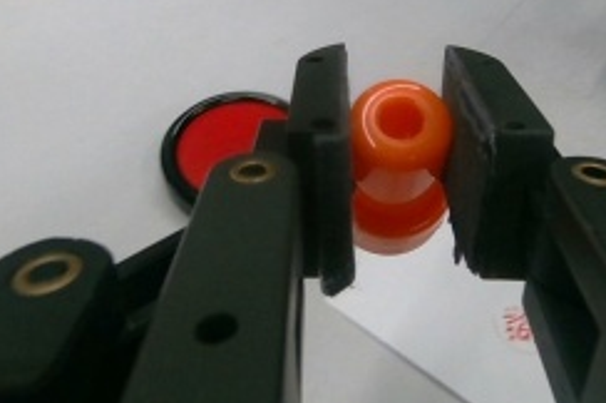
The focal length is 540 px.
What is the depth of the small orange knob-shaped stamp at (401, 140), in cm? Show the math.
True size: about 3.4 cm
Edge pixels: (401, 80), (401, 252)
Apparent size = 252 - 80 = 172 px
Distance = focal length * true size / apparent size = 540 * 3.4 / 172 = 10.7 cm
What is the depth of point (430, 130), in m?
0.10
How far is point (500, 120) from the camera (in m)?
0.08
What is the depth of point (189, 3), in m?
0.31
